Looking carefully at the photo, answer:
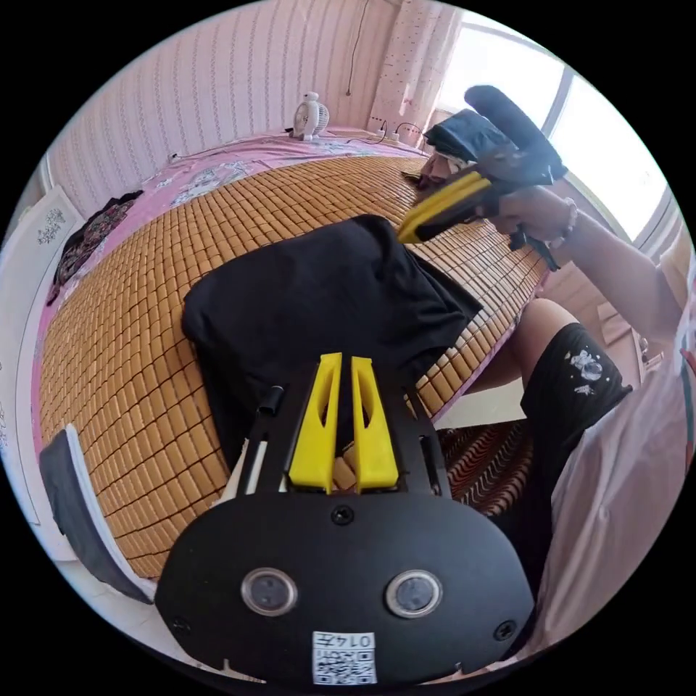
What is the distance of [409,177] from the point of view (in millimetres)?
470

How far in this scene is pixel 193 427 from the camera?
0.555 ft

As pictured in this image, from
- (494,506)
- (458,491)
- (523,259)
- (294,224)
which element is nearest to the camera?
(494,506)

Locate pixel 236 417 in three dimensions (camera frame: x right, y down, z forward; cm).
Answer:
(-11.2, 6.2, 17.8)

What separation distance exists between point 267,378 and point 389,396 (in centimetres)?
14.4

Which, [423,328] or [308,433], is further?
[423,328]

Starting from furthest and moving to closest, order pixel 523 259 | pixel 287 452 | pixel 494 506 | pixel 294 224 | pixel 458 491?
1. pixel 523 259
2. pixel 294 224
3. pixel 458 491
4. pixel 494 506
5. pixel 287 452

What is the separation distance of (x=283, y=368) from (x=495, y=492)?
328mm

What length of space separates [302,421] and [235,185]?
63.8 centimetres

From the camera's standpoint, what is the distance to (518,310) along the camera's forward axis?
30.3 centimetres

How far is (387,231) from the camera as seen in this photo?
26.3cm

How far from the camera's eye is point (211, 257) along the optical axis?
0.878 ft

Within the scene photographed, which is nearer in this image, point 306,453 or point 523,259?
point 306,453

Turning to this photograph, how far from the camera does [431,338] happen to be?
0.764 feet

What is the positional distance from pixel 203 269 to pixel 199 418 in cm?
22.8

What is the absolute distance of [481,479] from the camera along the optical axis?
25.0cm

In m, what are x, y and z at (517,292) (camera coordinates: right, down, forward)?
(0.340, -0.126, 0.321)

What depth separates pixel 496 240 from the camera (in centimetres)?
39.5

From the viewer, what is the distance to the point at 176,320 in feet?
0.697

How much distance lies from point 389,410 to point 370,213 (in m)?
0.417

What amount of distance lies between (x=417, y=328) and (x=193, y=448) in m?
0.284

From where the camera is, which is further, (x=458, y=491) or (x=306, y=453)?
(x=458, y=491)

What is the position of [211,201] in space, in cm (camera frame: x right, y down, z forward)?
(-34.8, -38.3, 34.9)
